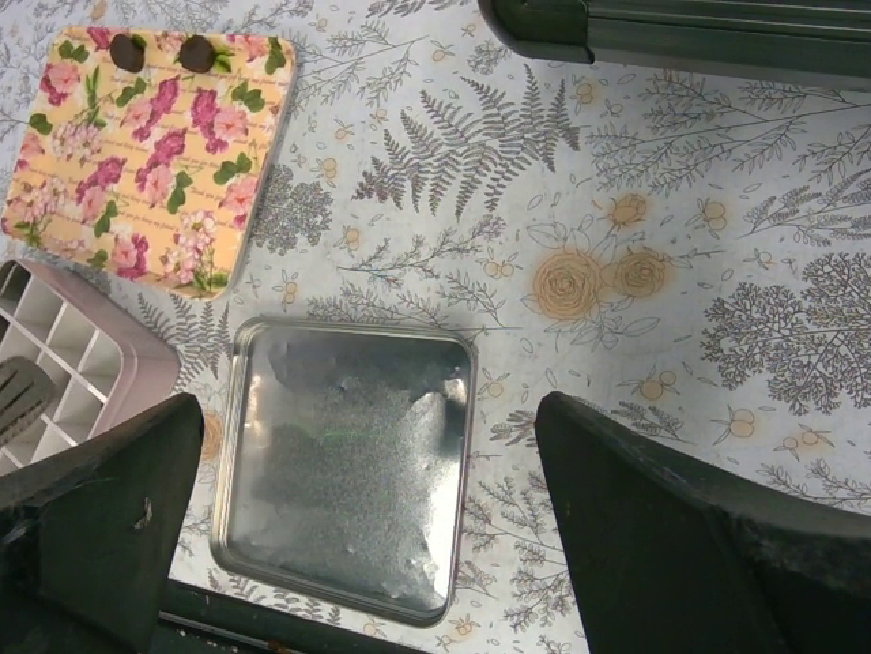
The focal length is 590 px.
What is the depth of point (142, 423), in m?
0.118
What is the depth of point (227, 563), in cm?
43.4
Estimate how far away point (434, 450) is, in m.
0.380
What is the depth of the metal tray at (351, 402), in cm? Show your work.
True size: about 18.8 cm
Edges: (327, 600), (361, 326)
Size in pixels = sqrt((361 - 327)^2 + (600 - 326)^2) = 276 px
Depth = focal length * true size / size in pixels = 590 * 18.8 / 276 = 40.2 cm
